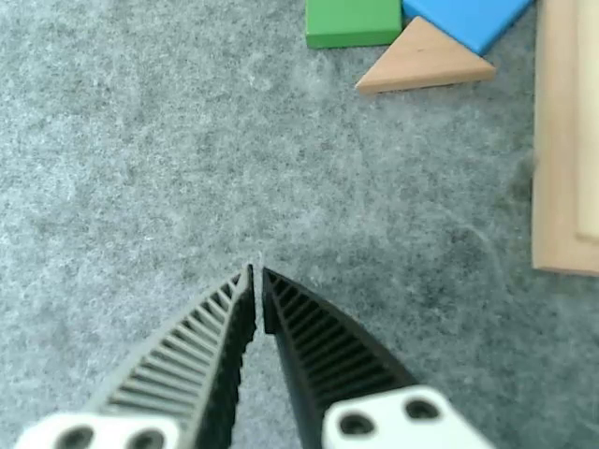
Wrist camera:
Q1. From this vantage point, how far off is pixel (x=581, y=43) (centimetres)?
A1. 8.4 cm, roughly.

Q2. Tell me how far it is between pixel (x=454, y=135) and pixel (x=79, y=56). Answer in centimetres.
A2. 9.2 cm or so.

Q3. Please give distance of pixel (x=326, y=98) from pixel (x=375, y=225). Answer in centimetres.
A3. Approximately 3.2 cm.

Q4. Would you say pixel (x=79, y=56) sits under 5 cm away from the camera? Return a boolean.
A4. false

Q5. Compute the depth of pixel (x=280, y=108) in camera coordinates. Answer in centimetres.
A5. That's 9.9 cm.

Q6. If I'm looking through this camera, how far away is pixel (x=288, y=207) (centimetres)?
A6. It's roughly 9.5 cm from the lens.

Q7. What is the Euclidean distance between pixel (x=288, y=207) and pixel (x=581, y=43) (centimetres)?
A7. It comes to 6.8 cm.

